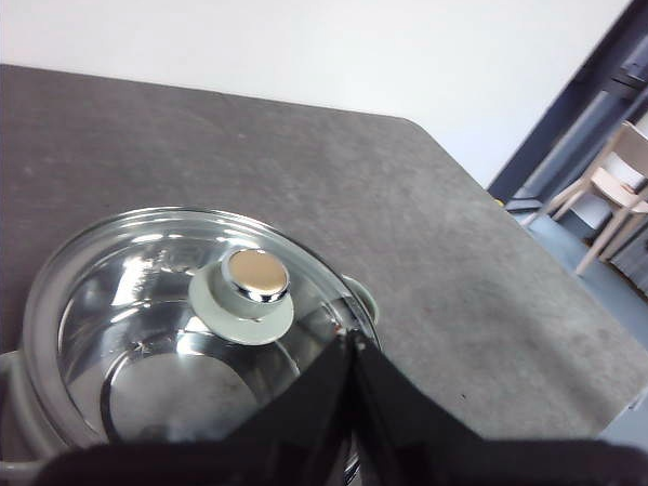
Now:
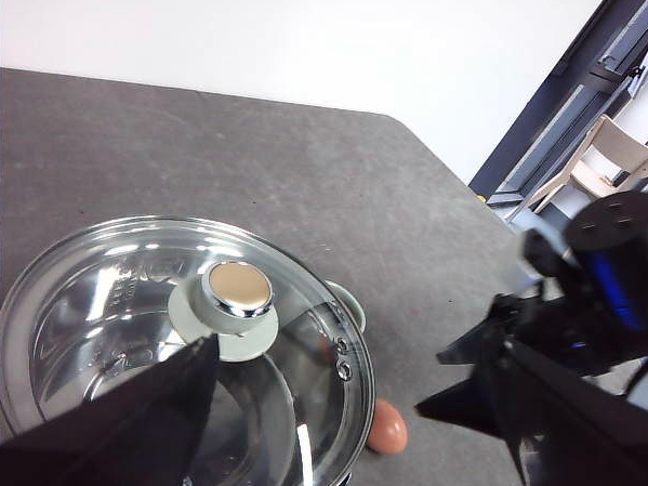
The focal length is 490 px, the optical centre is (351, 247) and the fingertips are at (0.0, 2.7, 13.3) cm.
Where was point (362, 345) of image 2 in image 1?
[376, 339]
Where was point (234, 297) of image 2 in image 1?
[252, 283]
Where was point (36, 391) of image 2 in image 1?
[62, 370]
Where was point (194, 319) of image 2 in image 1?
[213, 304]
